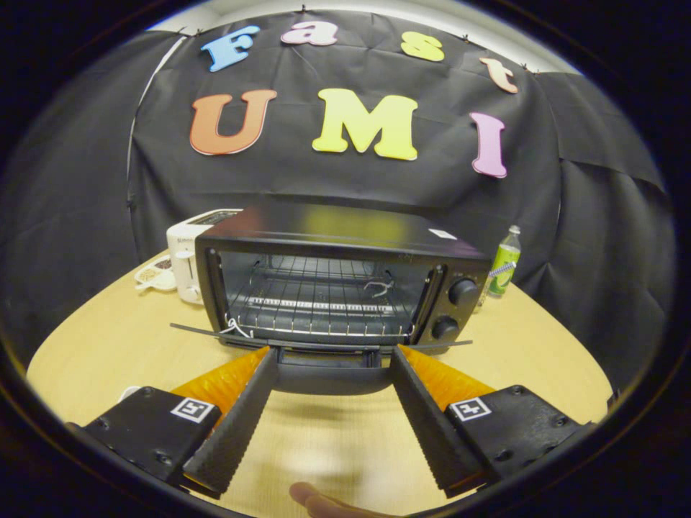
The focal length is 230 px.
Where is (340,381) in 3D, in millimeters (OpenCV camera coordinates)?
(-3, 97, 139)

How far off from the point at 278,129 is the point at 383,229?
60.2 cm

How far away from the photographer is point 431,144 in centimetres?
65.8

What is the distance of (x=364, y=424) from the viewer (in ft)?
0.616

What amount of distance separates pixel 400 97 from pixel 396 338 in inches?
33.66

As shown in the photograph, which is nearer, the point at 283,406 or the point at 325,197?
the point at 283,406

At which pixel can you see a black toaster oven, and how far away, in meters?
(335, 237), 0.235 meters

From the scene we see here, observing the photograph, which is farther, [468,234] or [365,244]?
[468,234]

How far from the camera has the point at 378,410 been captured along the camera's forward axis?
209 mm

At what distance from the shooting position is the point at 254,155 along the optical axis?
62.4 cm

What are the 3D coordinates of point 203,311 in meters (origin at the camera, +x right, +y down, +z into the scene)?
(-0.248, 0.106, 0.341)

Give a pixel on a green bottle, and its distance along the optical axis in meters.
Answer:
(502, 257), 0.467 meters

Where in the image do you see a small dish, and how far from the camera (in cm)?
[155, 277], 37.6 cm

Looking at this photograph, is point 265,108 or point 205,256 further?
point 265,108

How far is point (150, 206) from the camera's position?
0.582m

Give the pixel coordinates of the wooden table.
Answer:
(112, 345)

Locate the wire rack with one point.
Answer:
[317, 301]

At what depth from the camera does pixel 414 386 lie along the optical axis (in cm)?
9.5

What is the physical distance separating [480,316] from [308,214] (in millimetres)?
416

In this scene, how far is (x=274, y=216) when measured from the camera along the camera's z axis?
0.987ft

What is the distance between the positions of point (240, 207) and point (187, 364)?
0.578 metres

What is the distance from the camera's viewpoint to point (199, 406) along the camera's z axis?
0.056 m

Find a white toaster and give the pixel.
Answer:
(185, 259)
